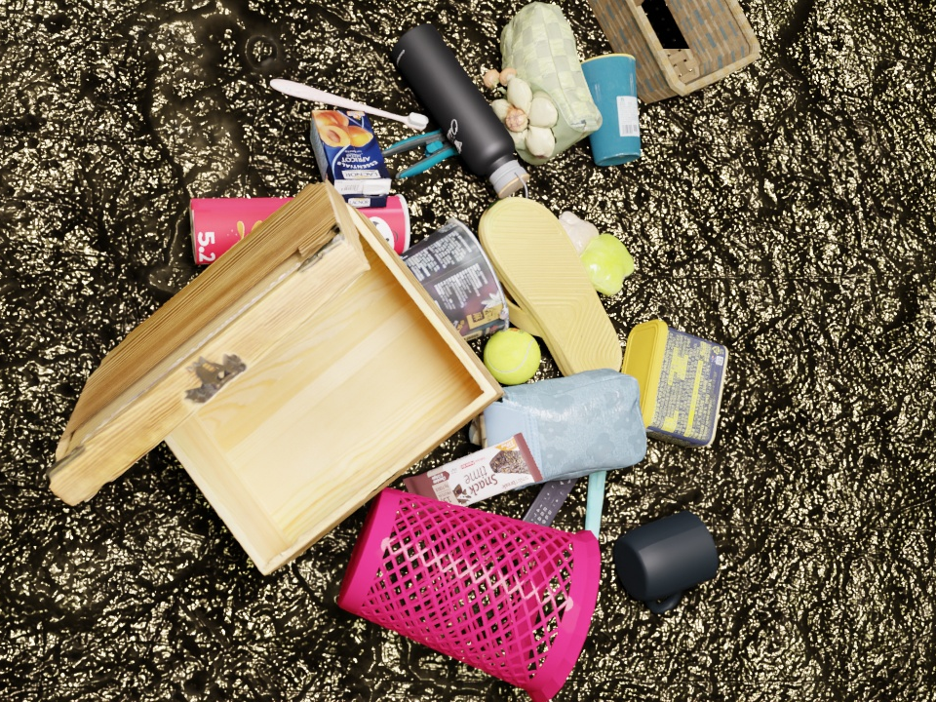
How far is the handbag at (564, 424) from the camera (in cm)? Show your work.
Edge pixels: (483, 442), (640, 411)
Physical size across the view ≈ 18.0 cm
Apparent size = √((640 - 483)² + (442 - 411)²) = 160 px
Focal length ≈ 890 px
Depth = focal length × physical size / apparent size = 890 × 18.0 / 160 = 100.1 cm
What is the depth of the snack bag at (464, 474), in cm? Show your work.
Edge pixels: (407, 490), (526, 443)
Physical size across the view ≈ 13.7 cm
Apparent size = √((526 - 407)² + (490 - 443)²) = 128 px
Depth = focal length × physical size / apparent size = 890 × 13.7 / 128 = 95.3 cm
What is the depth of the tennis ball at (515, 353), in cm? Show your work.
Edge pixels: (482, 356), (541, 356)
Physical size across the view ≈ 6.7 cm
Apparent size = 541 - 482 = 59 px
Depth = focal length × physical size / apparent size = 890 × 6.7 / 59 = 101.1 cm
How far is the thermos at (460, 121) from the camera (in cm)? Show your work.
Edge pixels: (405, 33), (516, 192)
Physical size across the view ≈ 22.3 cm
Apparent size = √((516 - 405)² + (192 - 33)²) = 194 px
Depth = focal length × physical size / apparent size = 890 × 22.3 / 194 = 102.3 cm
